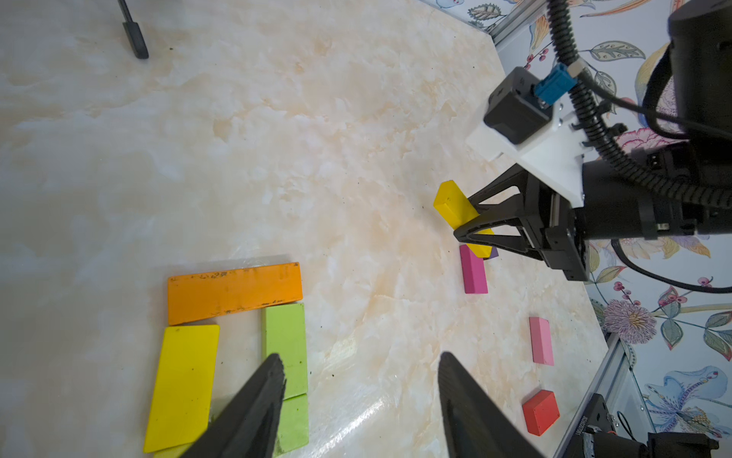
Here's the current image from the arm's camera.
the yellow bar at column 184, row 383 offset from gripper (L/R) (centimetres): 10.7 to the left
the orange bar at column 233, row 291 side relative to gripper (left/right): left
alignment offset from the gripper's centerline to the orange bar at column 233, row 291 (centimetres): 9.0 to the left; 3.3 down
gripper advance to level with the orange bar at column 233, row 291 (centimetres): 7.8
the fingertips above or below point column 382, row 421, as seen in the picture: above
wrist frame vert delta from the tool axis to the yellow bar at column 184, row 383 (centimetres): 6.1 down
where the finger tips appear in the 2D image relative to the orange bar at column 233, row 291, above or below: below
